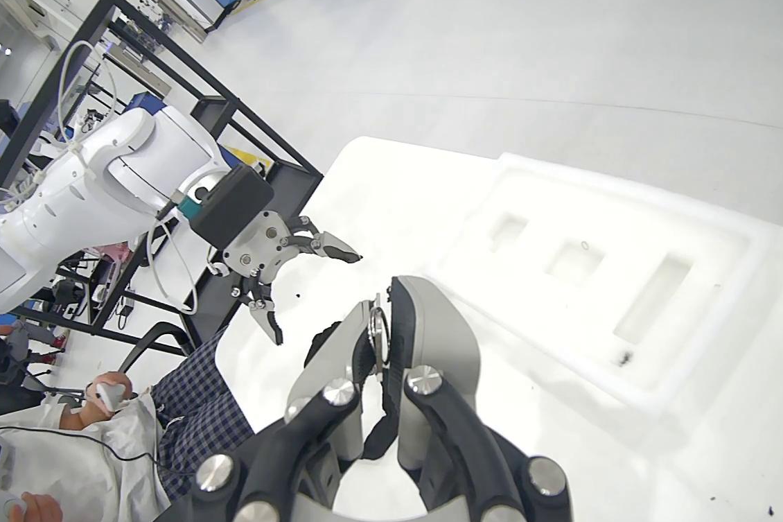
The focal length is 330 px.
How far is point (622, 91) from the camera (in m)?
1.075
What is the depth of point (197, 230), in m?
0.253
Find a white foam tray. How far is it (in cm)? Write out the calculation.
Location: (617, 276)
Opposite edges: (490, 183), (718, 327)
Apparent span = sqrt((718 - 490)^2 + (327 - 183)^2) = 270 px
True span ≈ 30.2 cm
Depth = focal length * true span / apparent span = 330 * 30.2 / 270 = 36.9 cm
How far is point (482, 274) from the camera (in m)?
0.420
